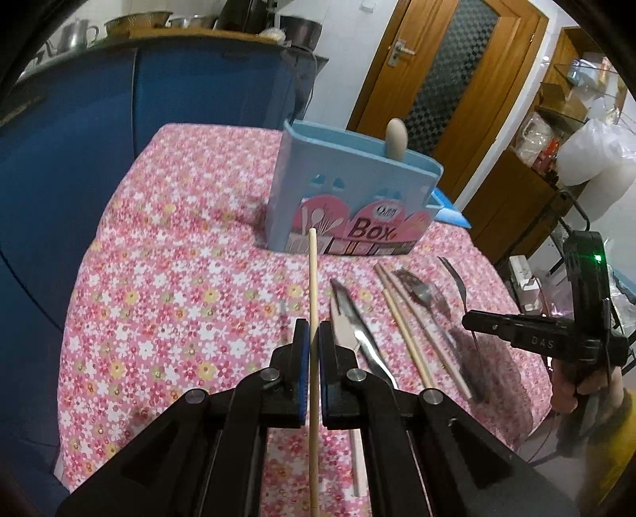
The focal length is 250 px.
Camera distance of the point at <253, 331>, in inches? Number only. 6.8
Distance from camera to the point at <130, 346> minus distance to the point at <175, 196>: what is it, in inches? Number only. -4.0
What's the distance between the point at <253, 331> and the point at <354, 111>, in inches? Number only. 58.9
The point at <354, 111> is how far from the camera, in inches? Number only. 49.7
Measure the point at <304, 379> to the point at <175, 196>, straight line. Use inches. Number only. 9.7
